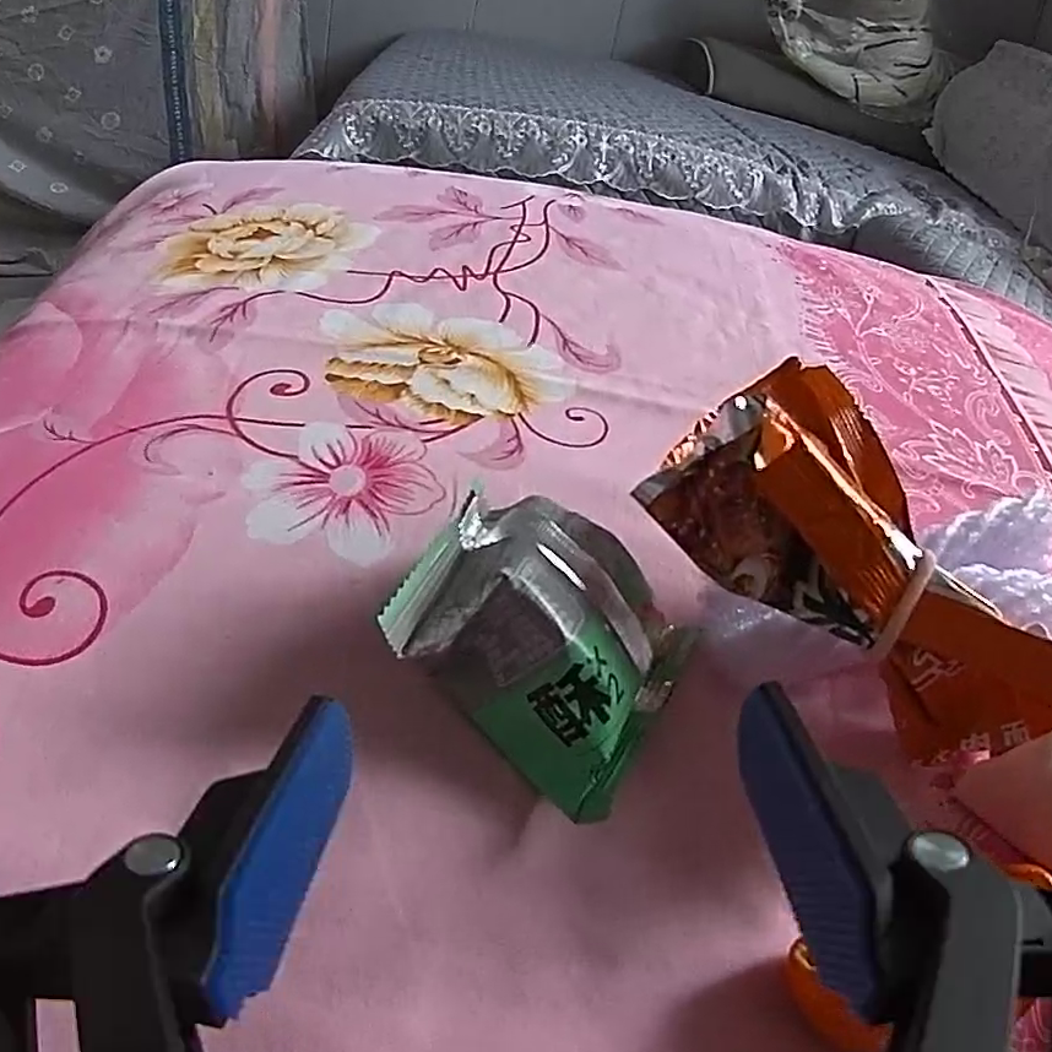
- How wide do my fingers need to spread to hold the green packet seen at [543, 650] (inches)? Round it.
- 3 in
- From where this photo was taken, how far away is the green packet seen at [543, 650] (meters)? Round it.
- 0.17 m
